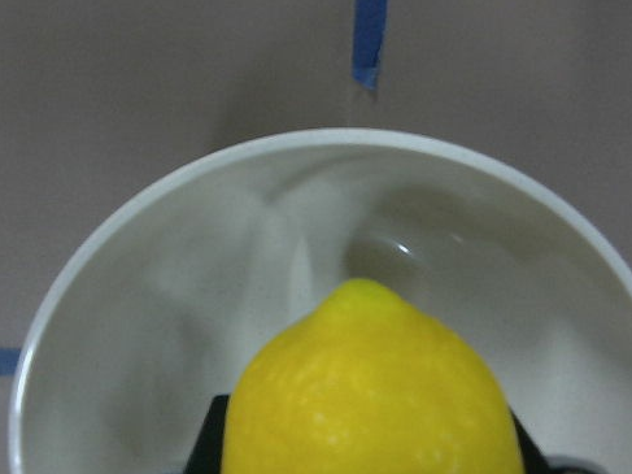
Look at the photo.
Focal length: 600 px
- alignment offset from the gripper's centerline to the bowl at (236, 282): 0.035 metres to the left / 0.029 metres up
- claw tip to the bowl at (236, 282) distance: 0.058 metres
